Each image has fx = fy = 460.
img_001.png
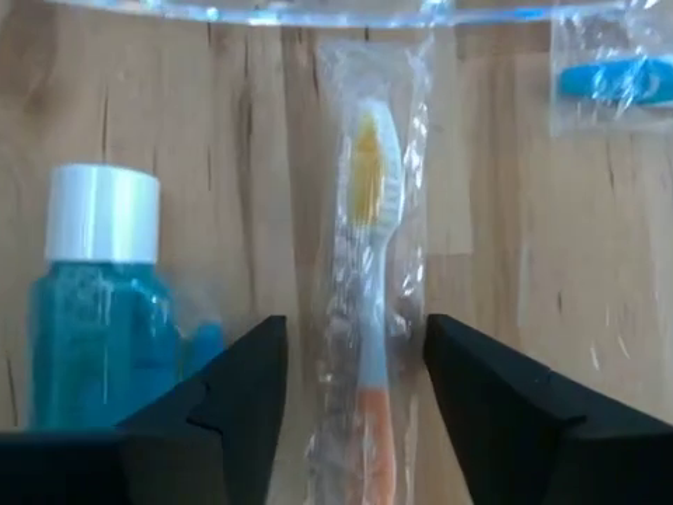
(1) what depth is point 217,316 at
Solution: 3.4 inches
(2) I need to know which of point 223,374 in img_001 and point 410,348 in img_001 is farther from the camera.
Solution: Point 410,348 in img_001
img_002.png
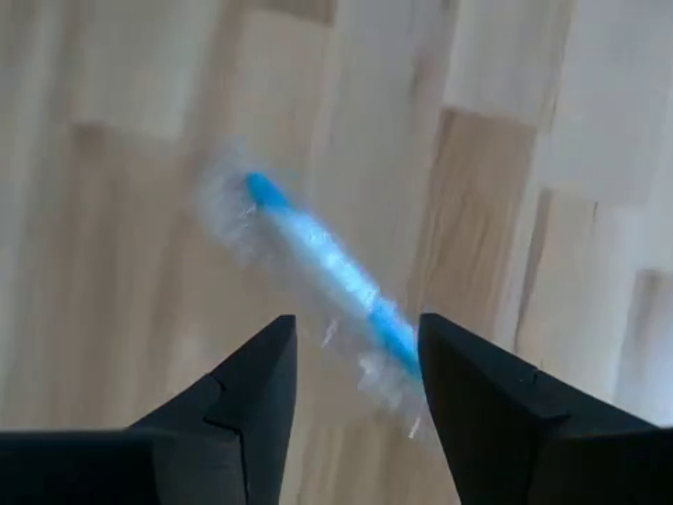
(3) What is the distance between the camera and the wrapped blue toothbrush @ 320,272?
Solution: 6.4 inches
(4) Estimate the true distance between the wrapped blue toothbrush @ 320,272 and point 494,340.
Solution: 2.9 inches
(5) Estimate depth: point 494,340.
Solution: 6.9 inches
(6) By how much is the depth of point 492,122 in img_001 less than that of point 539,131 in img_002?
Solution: 3.4 inches
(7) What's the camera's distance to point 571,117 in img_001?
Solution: 3.6 inches
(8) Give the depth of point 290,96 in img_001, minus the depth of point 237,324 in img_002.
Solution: -2.8 inches
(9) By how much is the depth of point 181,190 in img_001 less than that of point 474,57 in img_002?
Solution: 3.3 inches
